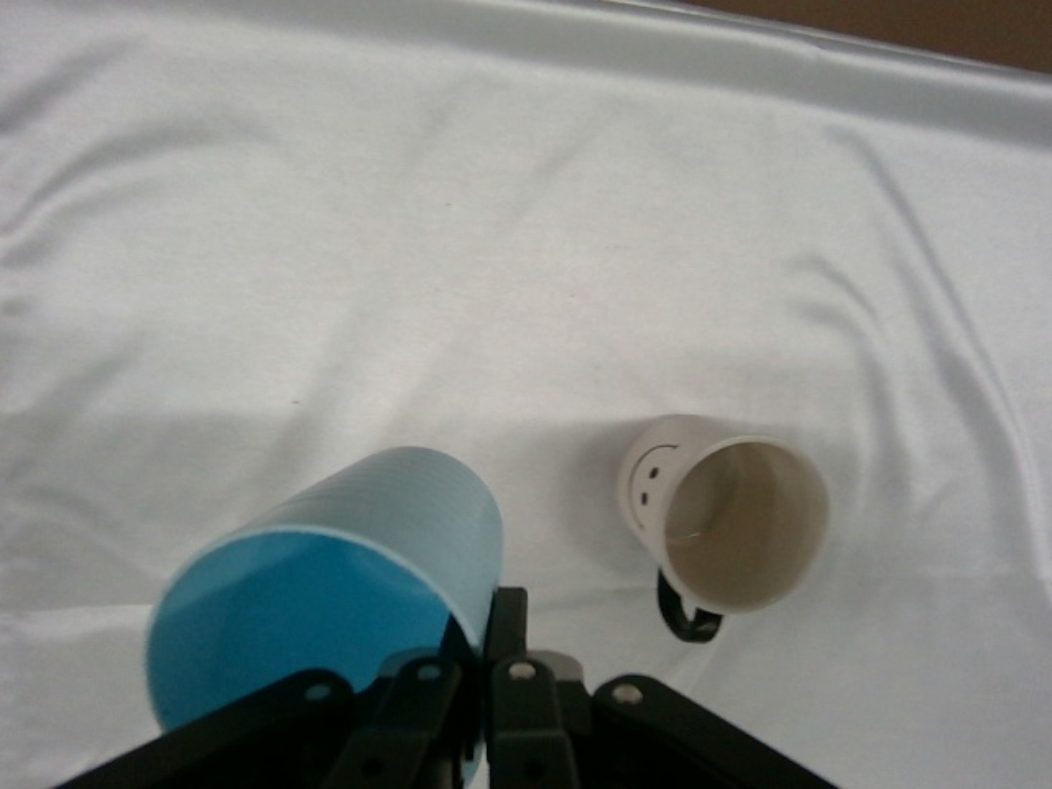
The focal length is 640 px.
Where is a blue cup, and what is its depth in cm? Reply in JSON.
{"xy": [329, 592], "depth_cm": 20.3}
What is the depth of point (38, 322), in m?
0.335
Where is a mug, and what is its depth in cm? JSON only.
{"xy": [732, 518], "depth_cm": 39.5}
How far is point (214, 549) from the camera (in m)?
0.145
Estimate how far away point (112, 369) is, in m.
0.344
